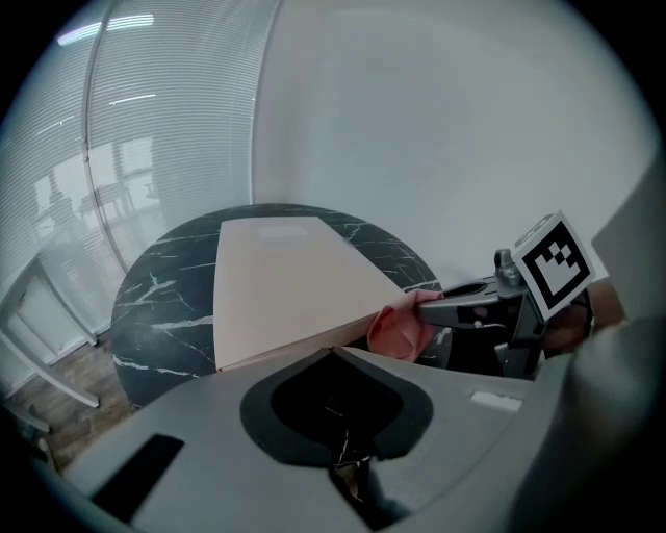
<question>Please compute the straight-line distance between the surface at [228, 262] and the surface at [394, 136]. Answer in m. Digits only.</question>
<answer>0.907</answer>
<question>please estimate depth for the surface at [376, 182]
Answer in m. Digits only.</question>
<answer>0.787</answer>
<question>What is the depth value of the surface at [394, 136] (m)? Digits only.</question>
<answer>0.626</answer>
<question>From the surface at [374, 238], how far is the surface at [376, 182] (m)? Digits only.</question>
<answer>0.473</answer>
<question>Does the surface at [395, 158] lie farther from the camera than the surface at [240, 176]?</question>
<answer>no</answer>
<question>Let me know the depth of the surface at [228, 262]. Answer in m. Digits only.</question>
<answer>0.198</answer>
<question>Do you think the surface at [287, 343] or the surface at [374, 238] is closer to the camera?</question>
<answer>surface at [287, 343]</answer>
